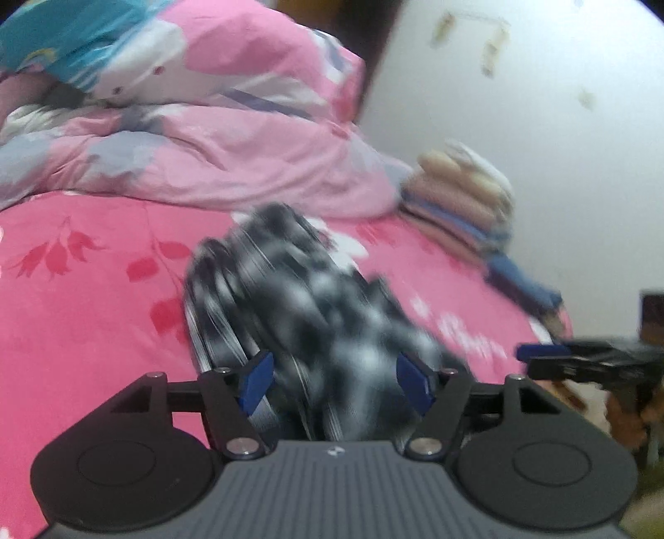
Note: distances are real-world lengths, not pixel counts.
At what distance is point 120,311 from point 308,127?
0.597 meters

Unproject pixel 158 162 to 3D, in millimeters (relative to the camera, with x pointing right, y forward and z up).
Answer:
(-334, 489, 228)

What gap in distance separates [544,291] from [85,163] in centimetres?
106.4

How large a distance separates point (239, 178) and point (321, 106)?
0.337m

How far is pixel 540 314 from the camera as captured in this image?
608 mm

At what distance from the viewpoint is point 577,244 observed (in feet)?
3.835

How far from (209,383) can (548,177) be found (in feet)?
5.528

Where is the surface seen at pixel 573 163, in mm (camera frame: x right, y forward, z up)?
(1180, 1103, 584)

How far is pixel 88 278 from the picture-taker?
285 mm

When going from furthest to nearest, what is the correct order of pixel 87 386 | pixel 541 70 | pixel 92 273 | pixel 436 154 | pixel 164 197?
pixel 541 70 → pixel 436 154 → pixel 164 197 → pixel 92 273 → pixel 87 386

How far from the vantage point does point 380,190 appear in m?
0.785

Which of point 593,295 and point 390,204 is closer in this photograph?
point 390,204

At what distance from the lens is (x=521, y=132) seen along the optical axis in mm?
1278

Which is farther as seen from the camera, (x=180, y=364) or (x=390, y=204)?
(x=390, y=204)

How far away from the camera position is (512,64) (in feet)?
3.923

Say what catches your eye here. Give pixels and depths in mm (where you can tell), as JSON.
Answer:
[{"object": "plaid shirt", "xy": [316, 307]}, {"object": "pink floral bed", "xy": [83, 315], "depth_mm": 242}]

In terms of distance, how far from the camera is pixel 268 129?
2.063 feet

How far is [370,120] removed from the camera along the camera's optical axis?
6.720ft
